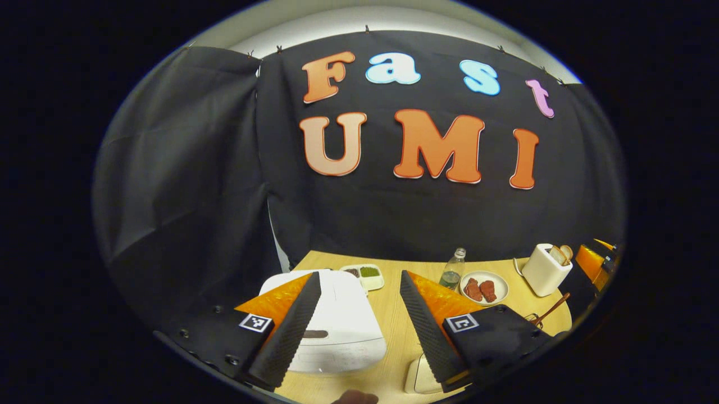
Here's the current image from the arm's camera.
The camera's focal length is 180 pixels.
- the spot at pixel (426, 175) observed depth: 0.641 m
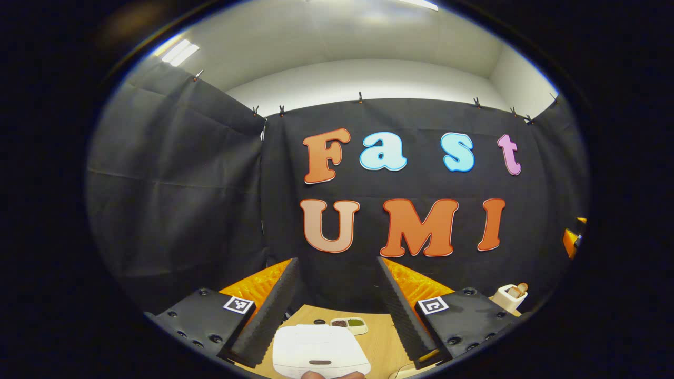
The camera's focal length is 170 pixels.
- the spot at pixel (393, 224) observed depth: 0.703 m
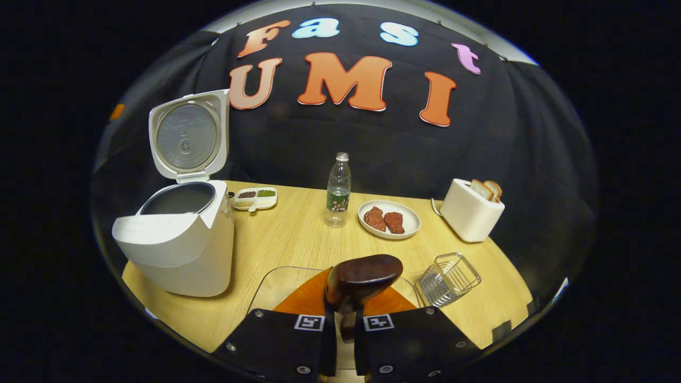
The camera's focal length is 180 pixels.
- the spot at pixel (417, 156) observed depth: 0.712 m
